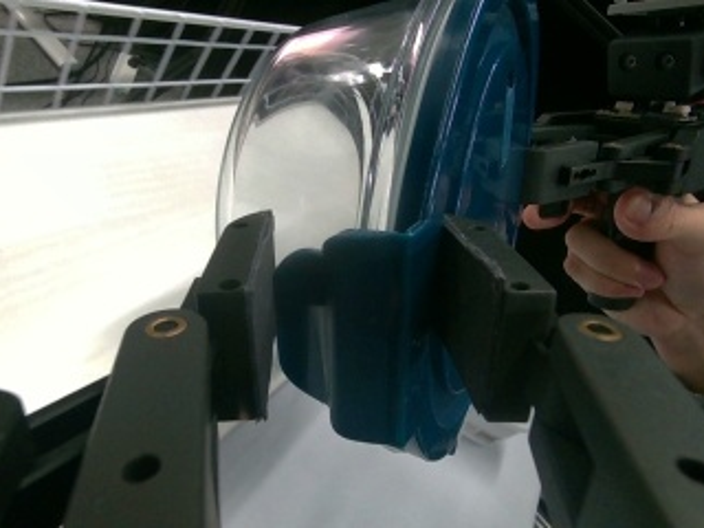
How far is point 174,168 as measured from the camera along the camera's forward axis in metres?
0.526

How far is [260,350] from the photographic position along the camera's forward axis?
90 millimetres

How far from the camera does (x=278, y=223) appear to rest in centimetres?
14.8

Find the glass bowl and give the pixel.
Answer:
(320, 141)

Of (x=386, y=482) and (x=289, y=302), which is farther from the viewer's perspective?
(x=386, y=482)

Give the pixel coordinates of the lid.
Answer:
[478,130]

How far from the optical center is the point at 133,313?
1.220 ft

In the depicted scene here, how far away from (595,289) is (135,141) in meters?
0.471

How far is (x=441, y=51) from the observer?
0.376 feet

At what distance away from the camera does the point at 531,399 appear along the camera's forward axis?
8.5 cm

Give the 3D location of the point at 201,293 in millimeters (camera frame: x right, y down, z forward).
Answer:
(-27, 5, 82)

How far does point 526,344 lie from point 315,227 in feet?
0.227

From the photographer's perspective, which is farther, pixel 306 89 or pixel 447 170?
pixel 306 89

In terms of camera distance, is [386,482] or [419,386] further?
[386,482]

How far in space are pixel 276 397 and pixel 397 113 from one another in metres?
0.354

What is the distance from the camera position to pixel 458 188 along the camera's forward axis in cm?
13.9

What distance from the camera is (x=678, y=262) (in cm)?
24.9

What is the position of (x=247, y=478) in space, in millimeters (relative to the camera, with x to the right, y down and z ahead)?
(-81, 166, 364)

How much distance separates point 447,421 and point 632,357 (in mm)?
89
